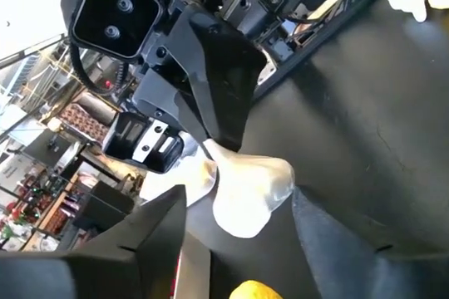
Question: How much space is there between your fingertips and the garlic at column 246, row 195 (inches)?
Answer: 0.4 inches

